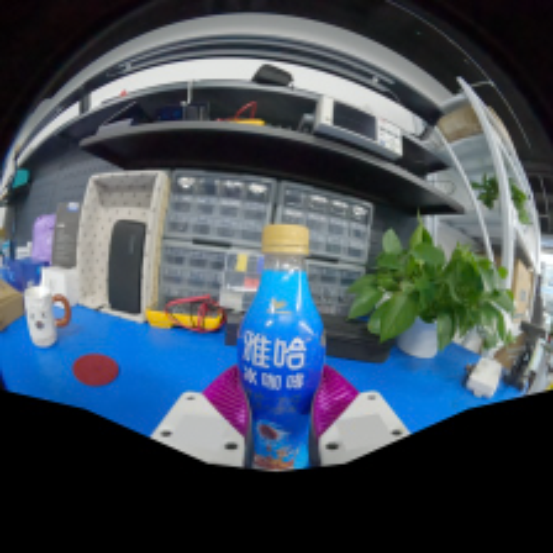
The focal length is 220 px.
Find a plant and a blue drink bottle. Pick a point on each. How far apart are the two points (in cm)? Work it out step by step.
Plant: at (418, 290), depth ≈ 33.3 cm
Blue drink bottle: at (280, 339), depth ≈ 9.7 cm
Gap in the image plane ≈ 25.6 cm
Depth gap = 33.3 - 9.7 = 23.6 cm
Straight-line distance = sqrt(gap in the image plane^2 + depth gap^2) = sqrt(25.6^2 + 23.6^2) = 34.8 cm
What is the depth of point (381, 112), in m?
0.677
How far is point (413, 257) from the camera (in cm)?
40.5
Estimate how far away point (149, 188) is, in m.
0.457
